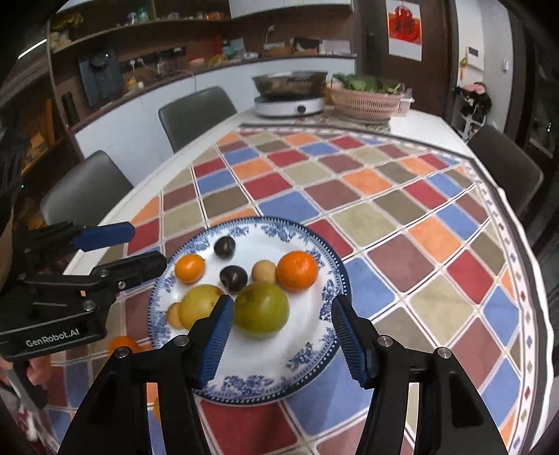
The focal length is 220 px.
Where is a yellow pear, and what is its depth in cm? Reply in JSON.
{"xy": [199, 303], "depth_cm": 16.2}
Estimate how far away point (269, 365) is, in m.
0.163
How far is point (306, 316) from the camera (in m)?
0.193
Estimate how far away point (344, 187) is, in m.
0.327
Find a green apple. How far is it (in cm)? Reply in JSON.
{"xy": [262, 308], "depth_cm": 15.9}
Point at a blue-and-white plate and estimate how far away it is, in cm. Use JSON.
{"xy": [252, 391], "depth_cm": 14.3}
